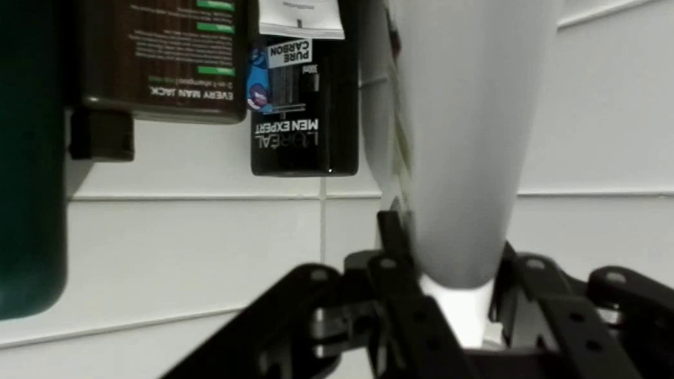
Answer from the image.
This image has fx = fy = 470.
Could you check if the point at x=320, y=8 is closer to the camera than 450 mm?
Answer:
yes
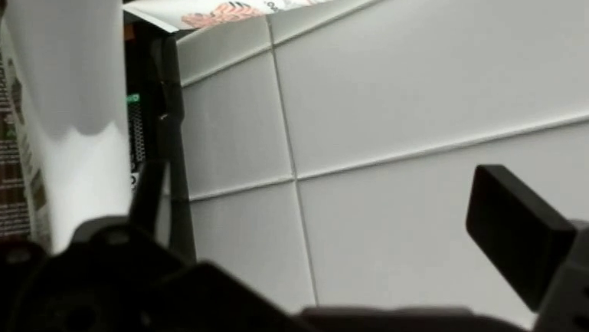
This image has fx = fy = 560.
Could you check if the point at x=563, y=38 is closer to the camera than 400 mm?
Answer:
yes
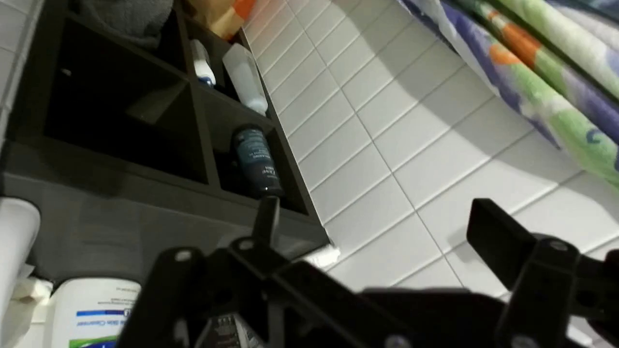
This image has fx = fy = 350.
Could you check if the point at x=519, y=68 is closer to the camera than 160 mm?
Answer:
no
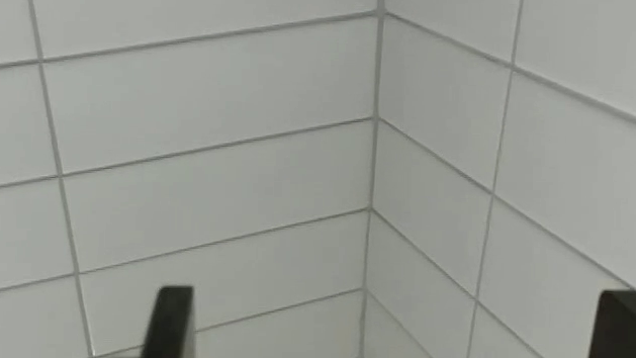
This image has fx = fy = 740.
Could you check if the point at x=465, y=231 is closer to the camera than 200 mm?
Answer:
no
